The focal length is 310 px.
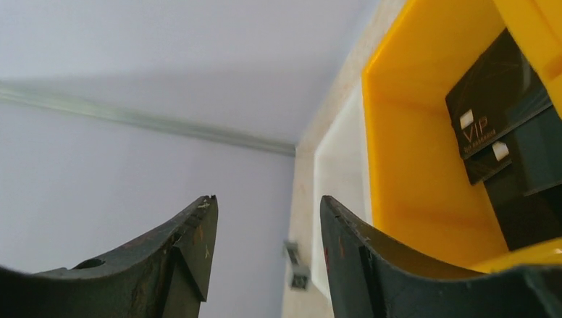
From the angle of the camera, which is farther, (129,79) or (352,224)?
(129,79)

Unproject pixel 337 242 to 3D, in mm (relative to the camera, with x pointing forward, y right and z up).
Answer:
(110, 20, -29)

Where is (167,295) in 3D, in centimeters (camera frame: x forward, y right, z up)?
(7.9, -2.9, -3.5)

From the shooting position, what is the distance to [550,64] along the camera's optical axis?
95 millimetres

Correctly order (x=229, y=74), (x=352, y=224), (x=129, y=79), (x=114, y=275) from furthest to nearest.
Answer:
(x=129, y=79)
(x=229, y=74)
(x=352, y=224)
(x=114, y=275)

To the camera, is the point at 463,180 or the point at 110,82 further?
the point at 110,82

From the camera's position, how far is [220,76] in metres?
0.69

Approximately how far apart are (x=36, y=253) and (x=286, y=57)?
2.238 ft

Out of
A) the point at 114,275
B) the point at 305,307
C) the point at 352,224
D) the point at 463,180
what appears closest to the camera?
the point at 114,275

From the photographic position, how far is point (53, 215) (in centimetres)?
70.6

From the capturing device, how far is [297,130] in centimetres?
84.1

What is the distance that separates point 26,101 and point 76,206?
339 mm

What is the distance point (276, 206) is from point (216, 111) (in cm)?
29.3

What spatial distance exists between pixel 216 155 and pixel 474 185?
725 millimetres

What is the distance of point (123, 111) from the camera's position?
83.8cm

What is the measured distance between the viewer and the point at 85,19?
58.9cm

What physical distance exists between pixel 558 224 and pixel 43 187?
0.90 meters

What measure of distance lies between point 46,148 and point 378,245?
918 mm

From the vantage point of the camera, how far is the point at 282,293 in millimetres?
741

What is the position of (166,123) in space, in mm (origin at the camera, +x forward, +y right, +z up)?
(850, -314, 97)

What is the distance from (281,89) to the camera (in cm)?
70.8

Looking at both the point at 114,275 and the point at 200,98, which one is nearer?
the point at 114,275

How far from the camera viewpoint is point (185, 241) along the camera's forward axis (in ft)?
0.31
